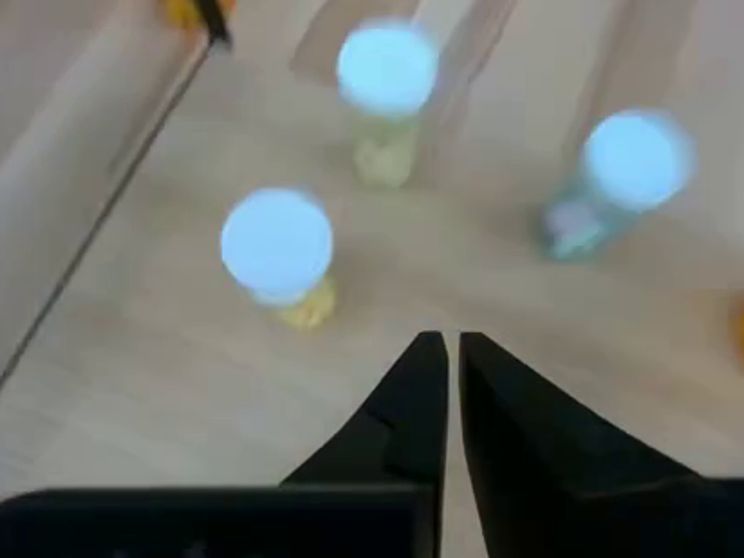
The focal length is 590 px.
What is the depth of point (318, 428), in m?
0.189
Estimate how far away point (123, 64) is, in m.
0.274
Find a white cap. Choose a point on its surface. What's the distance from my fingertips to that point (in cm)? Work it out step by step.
Where the fingertips would meet: pixel (462, 363), depth ≈ 10.9 cm
White cap: pixel (275, 232), depth ≈ 14.2 cm
Forward = object depth - fingertip depth = 14.2 - 10.9 = 3.3 cm
Right of the fingertips ≈ -4.2 cm
Down from the fingertips ≈ -2.6 cm
Straight-line distance = √(forward² + right² + down²) = √(3.3² + (-4.2)² + (-2.6)²) = 5.9 cm
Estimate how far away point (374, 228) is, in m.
0.209
